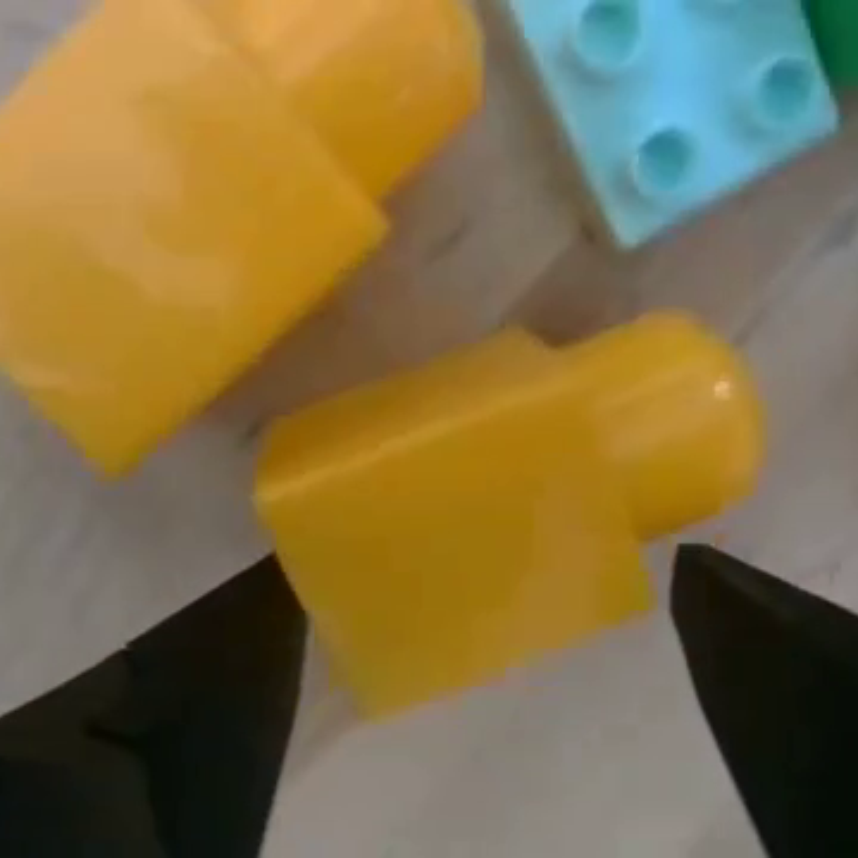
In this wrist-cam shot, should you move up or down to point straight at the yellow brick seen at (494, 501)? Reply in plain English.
The answer is up.

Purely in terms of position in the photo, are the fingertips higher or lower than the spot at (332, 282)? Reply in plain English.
The fingertips are lower in the photo.

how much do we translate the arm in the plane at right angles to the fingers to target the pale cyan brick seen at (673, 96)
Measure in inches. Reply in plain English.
You'd go 0.9 inches right and 2.5 inches up.

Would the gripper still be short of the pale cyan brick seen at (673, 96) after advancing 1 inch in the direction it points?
No

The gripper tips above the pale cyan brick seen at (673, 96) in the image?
No.

